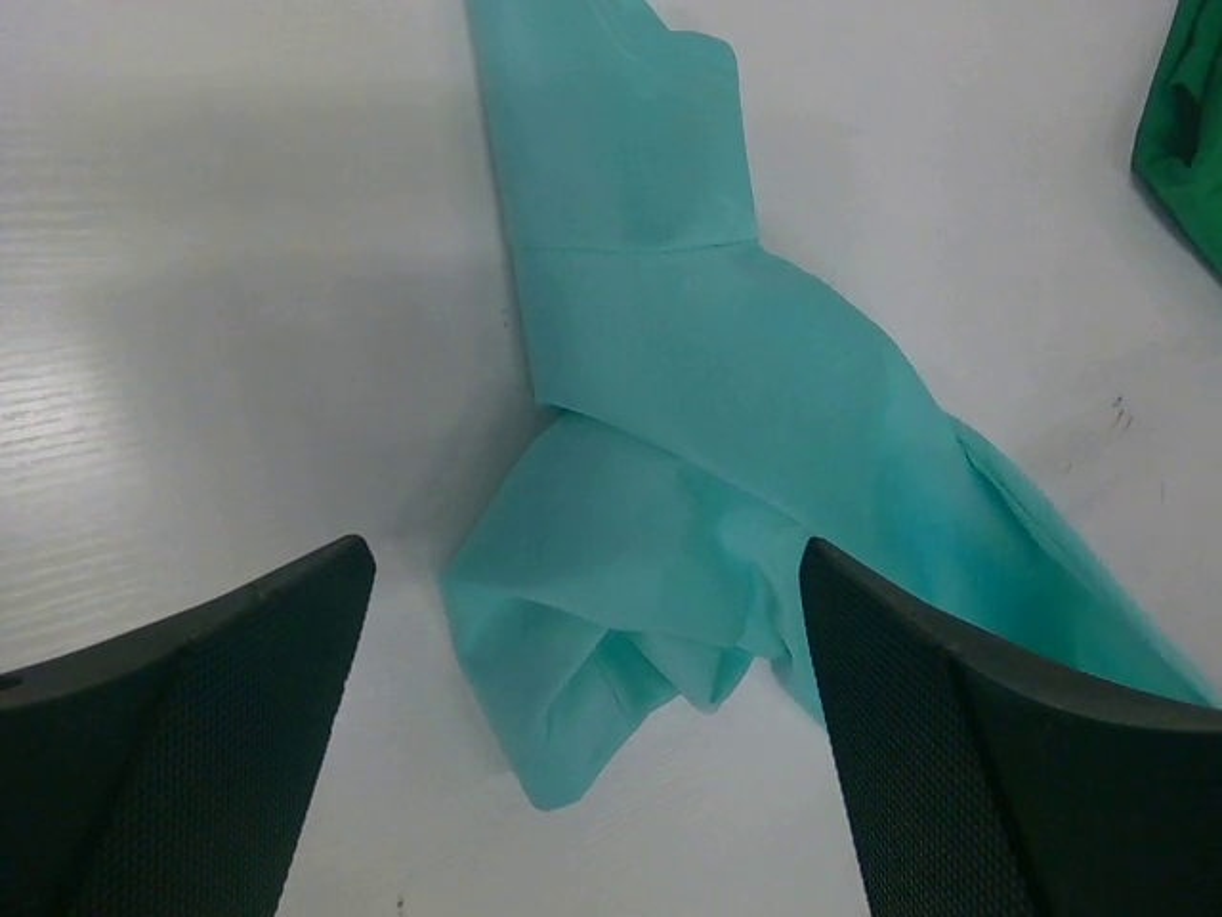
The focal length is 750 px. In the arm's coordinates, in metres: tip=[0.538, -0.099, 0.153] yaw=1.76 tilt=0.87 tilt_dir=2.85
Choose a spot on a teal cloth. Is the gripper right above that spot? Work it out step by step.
Teal cloth: at (745, 419)
Where the gripper would land: (414, 465)
Offset right in the picture: about 0.113 m
Offset up in the picture: about 0.016 m
Picture right, in the arm's axes = (cos(yaw), sin(yaw)) = (cos(1.76), sin(1.76)) = (-0.188, 0.982)
Picture up, in the arm's axes = (-sin(yaw), cos(yaw)) = (-0.982, -0.188)
Move = offset right * picture right + offset up * picture up = 0.113 * (-0.188, 0.982) + 0.016 * (-0.982, -0.188) = (-0.037, 0.108) m
Target = tip + move = (0.538, -0.099) + (-0.037, 0.108) = (0.501, 0.009) m
Length of the move = sqrt((-0.037)^2 + 0.108^2) = 0.114 m
Lined up (within 0.02 m)? 0.114 >= 0.02, so no
